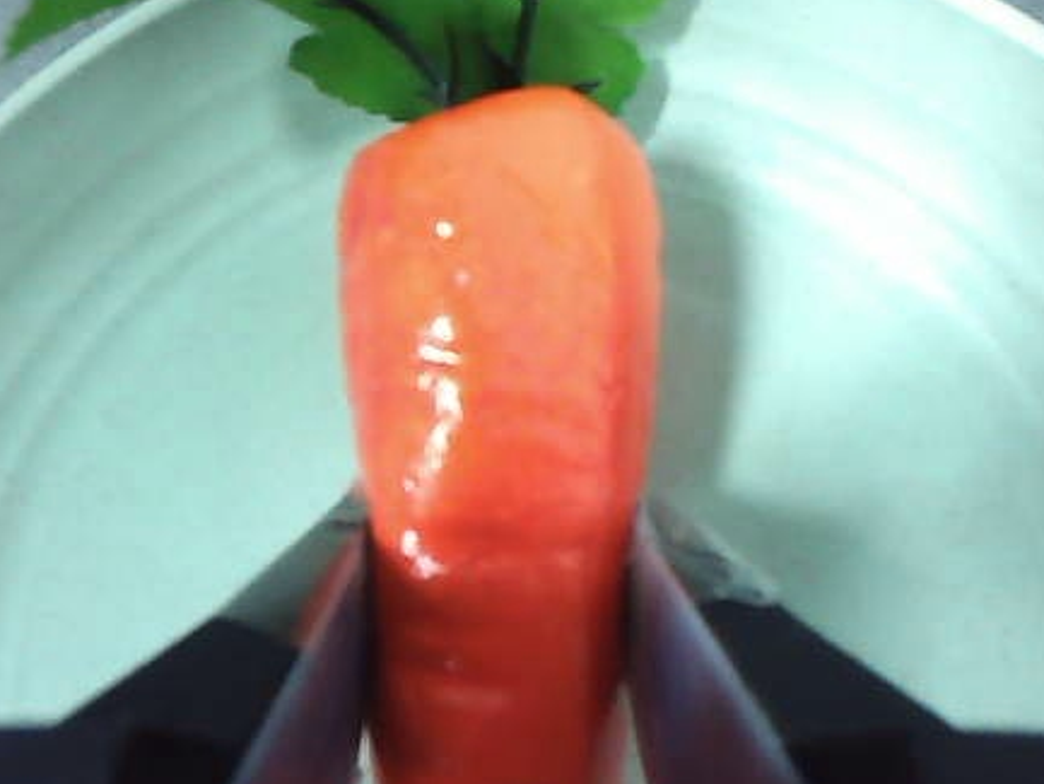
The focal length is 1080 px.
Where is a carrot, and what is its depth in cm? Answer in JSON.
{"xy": [500, 218], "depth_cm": 11.6}
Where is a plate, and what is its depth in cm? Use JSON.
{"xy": [955, 387], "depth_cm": 14.2}
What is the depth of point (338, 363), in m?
0.161
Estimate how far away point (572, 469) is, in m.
0.113
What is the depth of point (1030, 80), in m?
0.131
